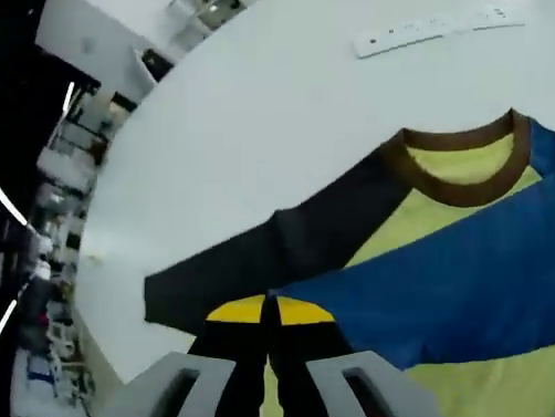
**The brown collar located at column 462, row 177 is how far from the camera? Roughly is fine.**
0.14 meters

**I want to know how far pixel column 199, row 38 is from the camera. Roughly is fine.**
2.05 meters

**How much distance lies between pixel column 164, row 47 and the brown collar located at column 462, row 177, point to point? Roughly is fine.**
2.76 meters

